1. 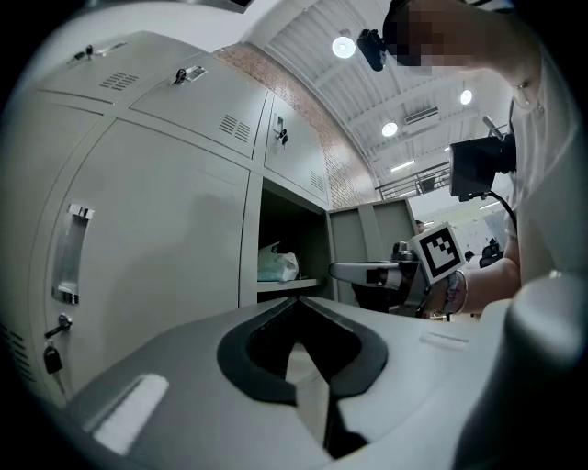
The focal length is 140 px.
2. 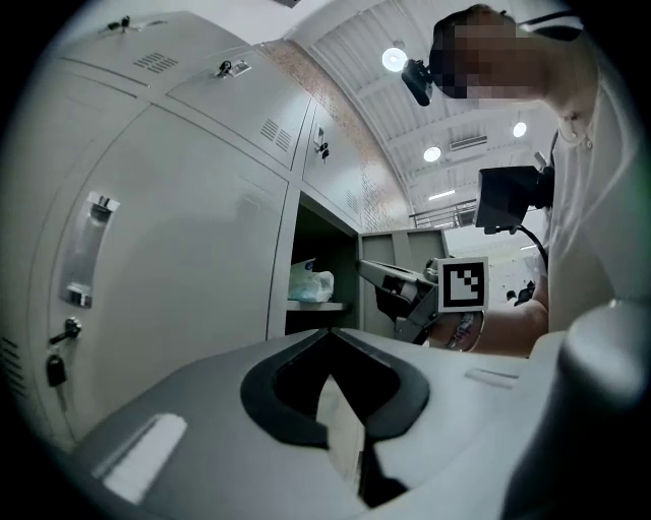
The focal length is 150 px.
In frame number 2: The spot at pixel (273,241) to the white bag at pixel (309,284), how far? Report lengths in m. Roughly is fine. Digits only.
0.14
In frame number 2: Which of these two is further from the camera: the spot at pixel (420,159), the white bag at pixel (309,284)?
spot at pixel (420,159)
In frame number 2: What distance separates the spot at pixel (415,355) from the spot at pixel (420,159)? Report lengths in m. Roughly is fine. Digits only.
6.03
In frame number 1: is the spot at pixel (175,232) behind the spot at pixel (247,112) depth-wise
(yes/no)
no
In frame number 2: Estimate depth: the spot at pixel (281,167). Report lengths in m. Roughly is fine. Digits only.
0.26
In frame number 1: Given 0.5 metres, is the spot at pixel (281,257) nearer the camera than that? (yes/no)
yes
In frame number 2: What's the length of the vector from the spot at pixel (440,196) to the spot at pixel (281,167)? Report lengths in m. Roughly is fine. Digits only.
6.57
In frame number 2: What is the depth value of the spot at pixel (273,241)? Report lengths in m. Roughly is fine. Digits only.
0.22
